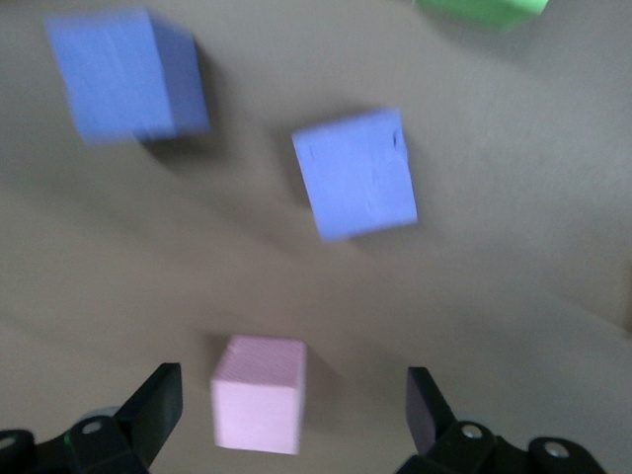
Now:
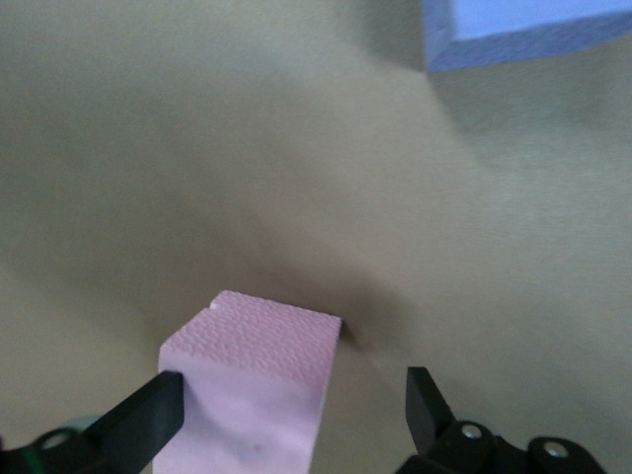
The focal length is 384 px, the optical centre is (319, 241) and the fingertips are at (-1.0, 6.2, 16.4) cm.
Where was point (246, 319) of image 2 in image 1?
[250, 355]
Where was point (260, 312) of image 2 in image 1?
[258, 348]
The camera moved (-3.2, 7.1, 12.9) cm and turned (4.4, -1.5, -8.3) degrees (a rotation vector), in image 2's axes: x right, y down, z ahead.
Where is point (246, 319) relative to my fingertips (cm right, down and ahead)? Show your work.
In image 1: (250, 355)
Lens distortion: small
With the camera's turn undone = (250, 355) rotated by (-4.4, 1.5, 8.3) degrees = (241, 376)
Disparity in y = 376 - 319 = 57 px
Pixels from centre = 376 - 241 = 135 px
Depth = (focal length * move down - pixels from centre * move ahead) / disparity = (384 * 7.1 - 135 * 12.9) / 57 = (2726.4 - 1741.5) / 57 = 984.9 / 57 = 17.3 cm
Right of the camera = (x - centre x) * depth / focal length = (246 - 319) * 17.3 / 384 = -3.3 cm
Down from the camera = (y - centre y) * depth / focal length = (319 - 241) * 17.3 / 384 = 3.5 cm
From the fingertips = (right, down, depth) - fingertips = (-3.3, 3.5, 17.3) - (-1.0, 6.2, 16.4) = (-2.3, -2.7, 0.9) cm
Would closing now pinch that exact spot? no
